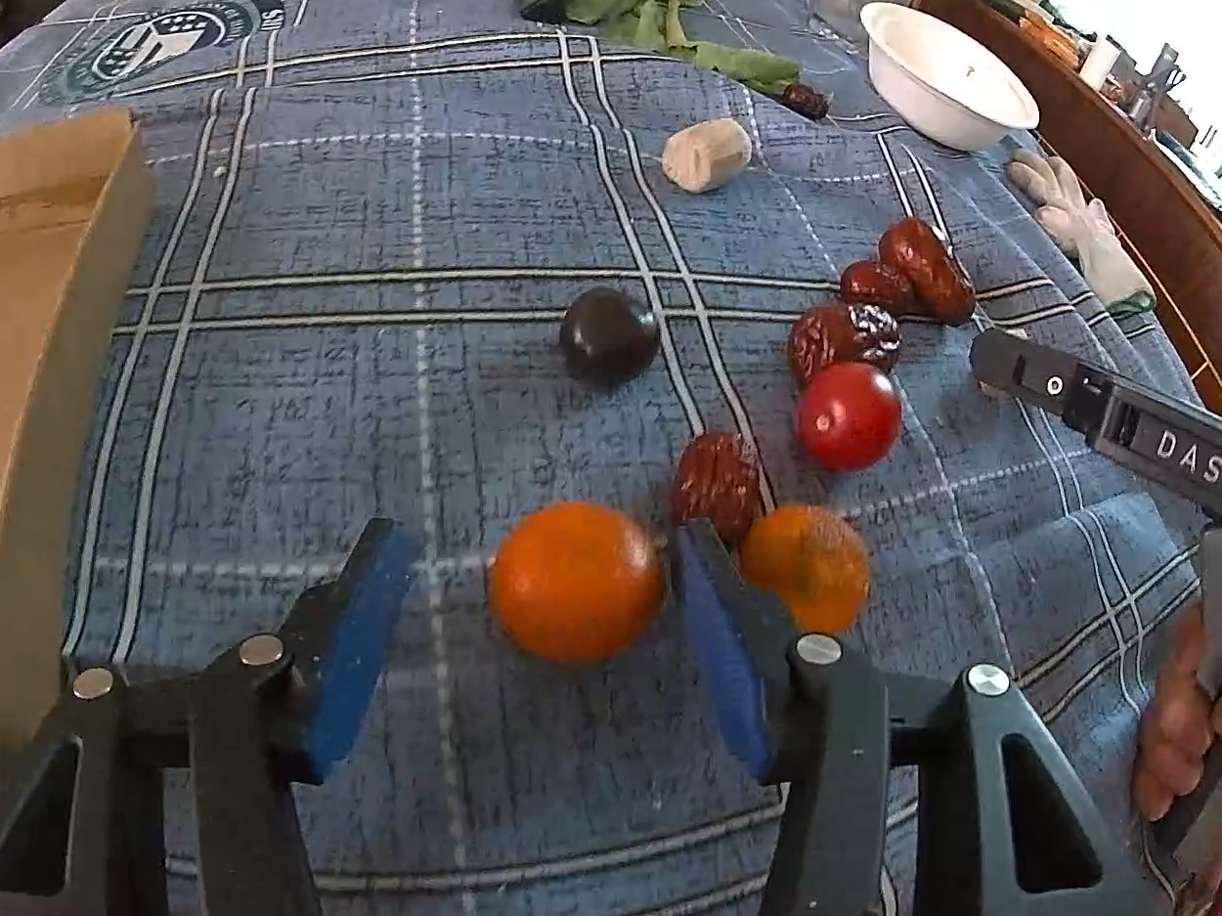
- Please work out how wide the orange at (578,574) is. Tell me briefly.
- roughly 33 millimeters
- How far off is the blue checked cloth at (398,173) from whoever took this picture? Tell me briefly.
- 200 millimeters from the camera.
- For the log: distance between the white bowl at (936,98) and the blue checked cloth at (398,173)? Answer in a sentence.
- It comes to 330 millimeters.
